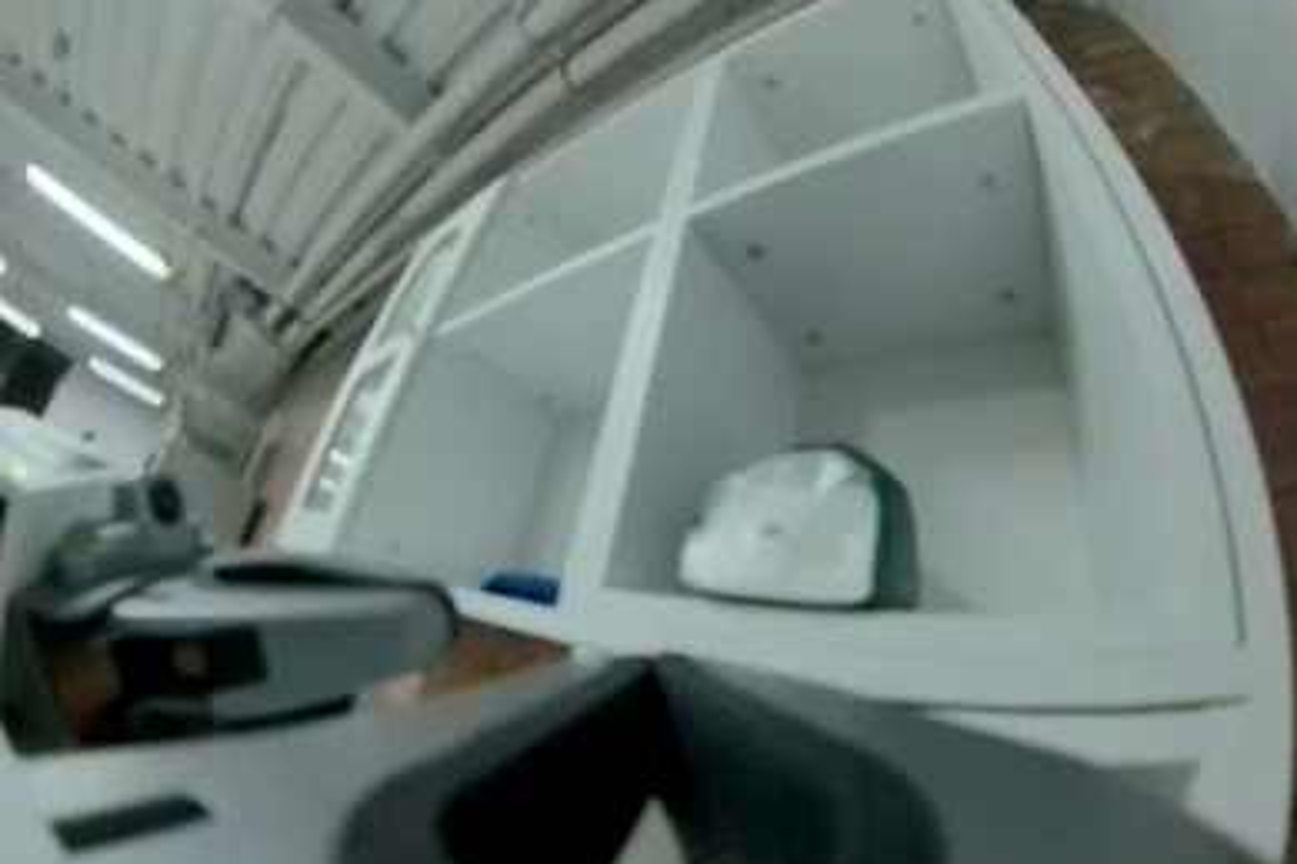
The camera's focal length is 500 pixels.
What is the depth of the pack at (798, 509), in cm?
21.3
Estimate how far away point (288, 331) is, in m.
2.868
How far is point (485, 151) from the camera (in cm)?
142.2
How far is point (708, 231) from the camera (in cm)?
39.3
